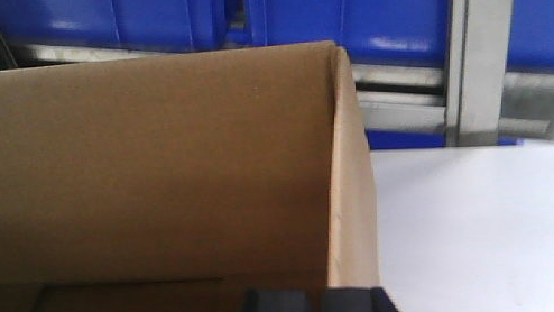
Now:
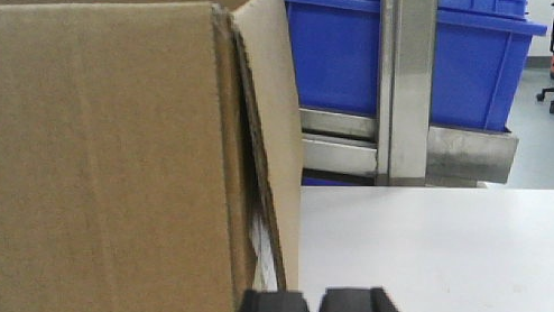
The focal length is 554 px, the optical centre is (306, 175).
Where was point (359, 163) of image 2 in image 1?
[426, 122]
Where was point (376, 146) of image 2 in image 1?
[445, 102]
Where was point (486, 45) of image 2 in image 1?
out of view
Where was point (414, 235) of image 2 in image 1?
[485, 222]
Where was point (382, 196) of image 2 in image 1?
[451, 163]
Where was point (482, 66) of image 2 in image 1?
out of view
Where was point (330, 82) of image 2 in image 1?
[393, 32]
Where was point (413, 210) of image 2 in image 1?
[484, 184]
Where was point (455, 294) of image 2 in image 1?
[527, 308]
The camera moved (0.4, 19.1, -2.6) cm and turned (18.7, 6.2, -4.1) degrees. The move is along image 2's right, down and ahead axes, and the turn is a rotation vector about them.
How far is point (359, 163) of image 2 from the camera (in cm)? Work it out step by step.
In image 1: (426, 122)
Lens distortion: small
Corrected for the turn = (426, 122) rotated by (-18.7, -6.2, 4.1) degrees = (363, 311)
Shift in y = 311 − 163 = 148 px
Pixels from centre = 311 − 175 = 136 px
Depth = (focal length × move down − pixels from centre × move ahead) ÷ shift = (554 × 19.1 − 136 × (-2.6)) ÷ 148 = (10581.4 − (-353.6)) ÷ 148 = 10935 ÷ 148 = 73.9 cm
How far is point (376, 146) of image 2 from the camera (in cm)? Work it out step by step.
In image 1: (445, 102)
Lens distortion: small
Corrected for the turn = (445, 102) rotated by (-18.7, -6.2, 4.1) degrees = (382, 292)
Shift in y = 292 − 146 = 146 px
Pixels from centre = 292 − 175 = 117 px
Depth = (focal length × move down − pixels from centre × move ahead) ÷ shift = (554 × 19.1 − 117 × (-2.6)) ÷ 146 = (10581.4 − (-304.2)) ÷ 146 = 10885.6 ÷ 146 = 74.6 cm
